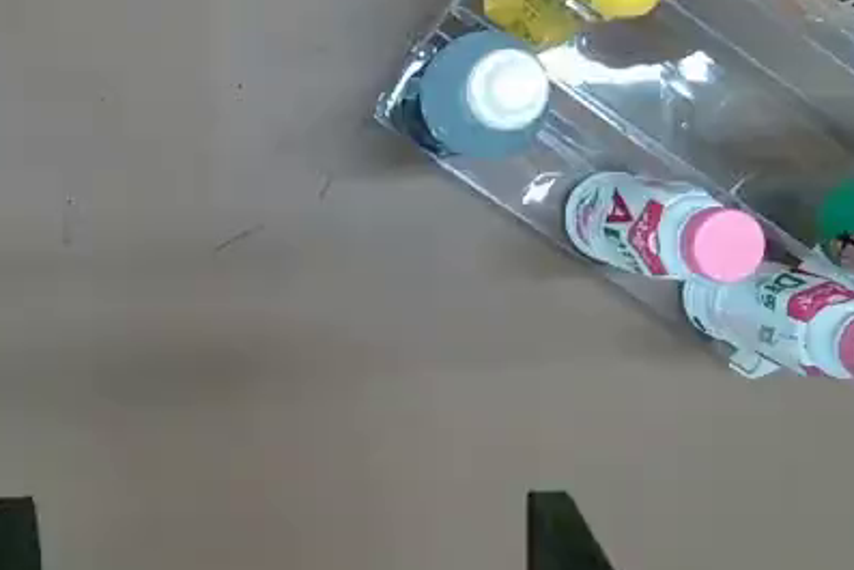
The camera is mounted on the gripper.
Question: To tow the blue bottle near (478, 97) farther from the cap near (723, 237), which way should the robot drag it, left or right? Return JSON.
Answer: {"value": "left"}

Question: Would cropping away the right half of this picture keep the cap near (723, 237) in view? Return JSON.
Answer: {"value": "no"}

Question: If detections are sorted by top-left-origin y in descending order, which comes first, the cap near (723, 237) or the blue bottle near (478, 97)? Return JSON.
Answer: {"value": "the cap"}

